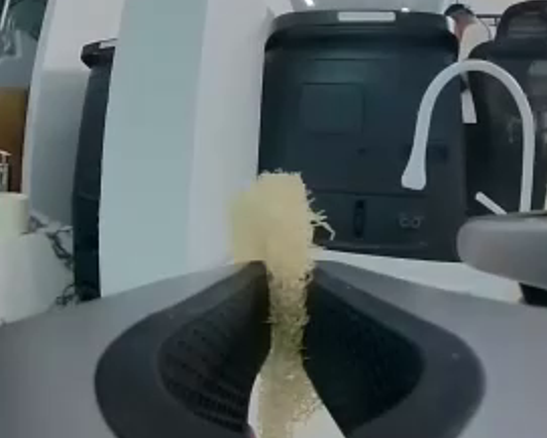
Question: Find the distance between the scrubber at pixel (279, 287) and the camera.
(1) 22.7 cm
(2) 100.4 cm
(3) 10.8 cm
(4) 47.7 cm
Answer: 3

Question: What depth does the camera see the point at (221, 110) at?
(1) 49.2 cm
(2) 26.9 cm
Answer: 1

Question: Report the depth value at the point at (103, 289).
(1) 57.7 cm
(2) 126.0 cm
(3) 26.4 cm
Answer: 1

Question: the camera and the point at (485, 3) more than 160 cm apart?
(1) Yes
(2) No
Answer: 1

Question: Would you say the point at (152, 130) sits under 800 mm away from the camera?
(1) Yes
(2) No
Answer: 1

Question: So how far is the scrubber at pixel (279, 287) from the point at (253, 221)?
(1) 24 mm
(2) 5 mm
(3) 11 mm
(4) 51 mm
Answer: 1

